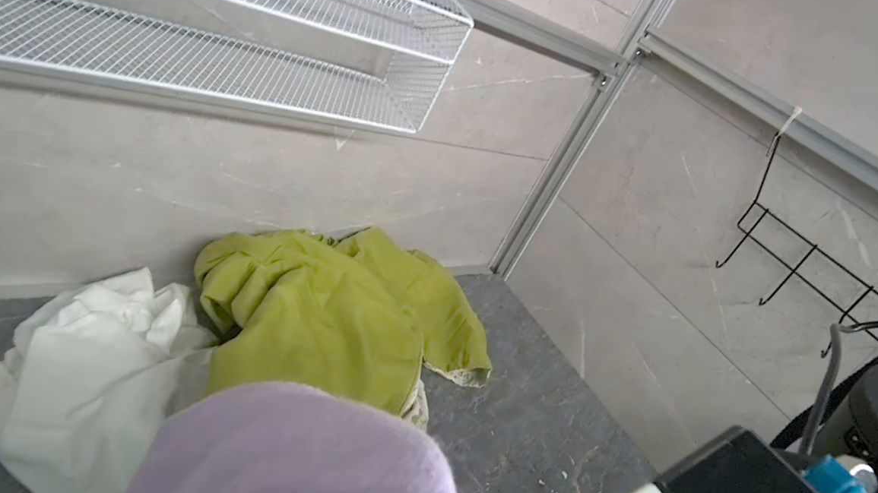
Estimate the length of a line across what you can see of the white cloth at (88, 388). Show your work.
True span ≈ 23.0 cm
Opposite edges: (20, 481), (165, 286)
Span in the image = √((165 - 20)² + (481 - 286)²) = 243 px
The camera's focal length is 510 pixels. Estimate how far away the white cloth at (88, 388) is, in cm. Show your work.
Depth = focal length · true span / span in the image = 510 · 23.0 / 243 = 48.3 cm
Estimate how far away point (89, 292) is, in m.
0.54
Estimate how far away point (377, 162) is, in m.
0.74
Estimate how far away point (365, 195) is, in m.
0.77
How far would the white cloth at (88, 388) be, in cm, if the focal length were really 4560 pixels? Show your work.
Depth = focal length · true span / span in the image = 4560 · 23.0 / 243 = 431.6 cm
